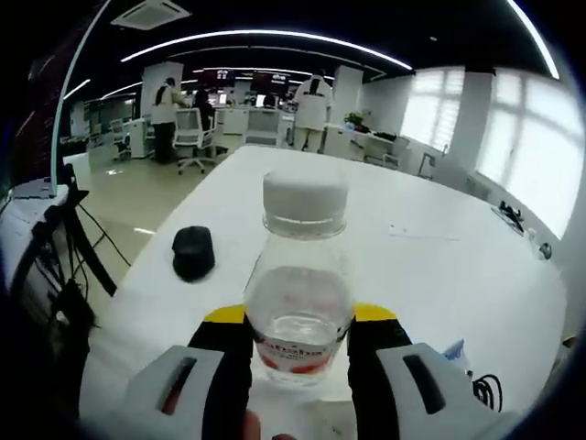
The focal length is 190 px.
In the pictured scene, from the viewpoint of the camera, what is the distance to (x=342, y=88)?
4907mm

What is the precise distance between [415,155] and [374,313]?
3929 millimetres

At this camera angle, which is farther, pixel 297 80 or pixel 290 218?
pixel 297 80

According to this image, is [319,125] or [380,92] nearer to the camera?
[319,125]

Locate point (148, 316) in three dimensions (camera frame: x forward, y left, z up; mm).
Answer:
(156, 178, -116)

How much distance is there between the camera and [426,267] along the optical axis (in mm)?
308

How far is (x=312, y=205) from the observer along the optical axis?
0.207 ft

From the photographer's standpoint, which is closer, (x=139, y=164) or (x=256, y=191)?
(x=256, y=191)

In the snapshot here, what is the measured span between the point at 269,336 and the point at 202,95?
318.2 centimetres

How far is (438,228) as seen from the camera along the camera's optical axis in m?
0.455

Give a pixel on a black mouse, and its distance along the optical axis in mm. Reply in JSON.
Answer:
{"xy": [192, 252], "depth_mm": 220}

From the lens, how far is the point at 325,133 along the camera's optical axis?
113.19 inches

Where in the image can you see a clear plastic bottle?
(299,284)

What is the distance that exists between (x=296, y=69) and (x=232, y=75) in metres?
3.183

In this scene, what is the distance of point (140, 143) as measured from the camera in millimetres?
2351

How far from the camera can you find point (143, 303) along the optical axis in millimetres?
167

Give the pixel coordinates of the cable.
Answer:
[485,392]

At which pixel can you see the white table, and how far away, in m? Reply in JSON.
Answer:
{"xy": [412, 275], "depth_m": 0.288}

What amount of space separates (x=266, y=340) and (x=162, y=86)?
3291 mm

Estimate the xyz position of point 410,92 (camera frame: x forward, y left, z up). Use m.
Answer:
(3.470, -2.782, 3.152)

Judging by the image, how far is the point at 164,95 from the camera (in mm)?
1808
